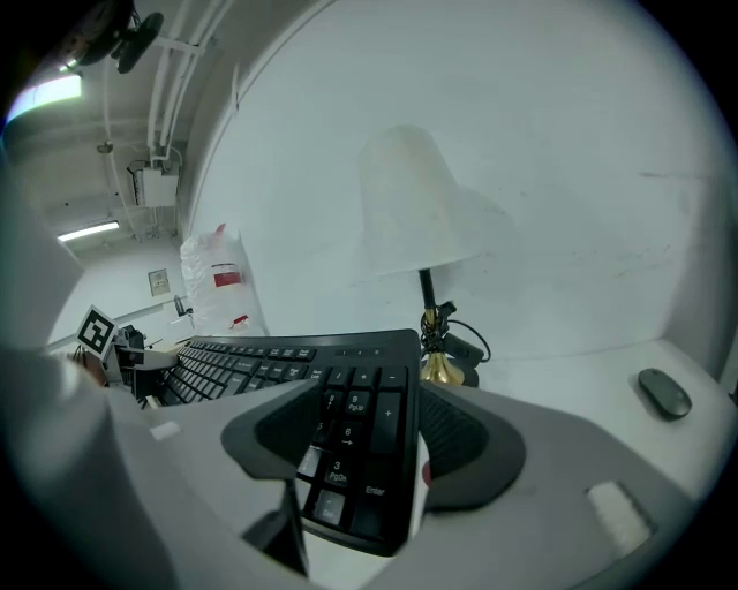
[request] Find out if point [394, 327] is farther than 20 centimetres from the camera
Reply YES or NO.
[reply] YES.
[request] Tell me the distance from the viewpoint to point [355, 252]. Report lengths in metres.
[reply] Around 0.408 metres.
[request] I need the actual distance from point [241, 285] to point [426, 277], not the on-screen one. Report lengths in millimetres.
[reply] Around 874 millimetres.
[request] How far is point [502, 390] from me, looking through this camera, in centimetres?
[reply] Around 28.6 centimetres.
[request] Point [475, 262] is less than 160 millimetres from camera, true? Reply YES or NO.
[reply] NO.
